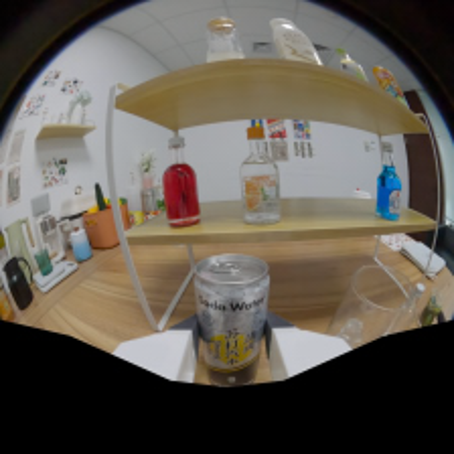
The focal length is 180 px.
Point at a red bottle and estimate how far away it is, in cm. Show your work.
Position in the image: (181, 189)
Edges: (162, 182), (195, 179)
Span in pixels = √((195 - 162)² + (182 - 179)²) = 33 px
True span ≈ 3.5 cm
Depth = focal length × true span / span in pixels = 180 × 3.5 / 33 = 19.1 cm
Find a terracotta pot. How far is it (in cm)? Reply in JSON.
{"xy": [102, 225], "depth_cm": 53.4}
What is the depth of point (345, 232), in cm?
14.1
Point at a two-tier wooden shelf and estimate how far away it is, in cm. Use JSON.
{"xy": [319, 221], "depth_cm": 16.5}
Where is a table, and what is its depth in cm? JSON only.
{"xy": [102, 298], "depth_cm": 28.9}
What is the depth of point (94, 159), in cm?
78.9
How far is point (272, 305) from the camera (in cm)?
27.2
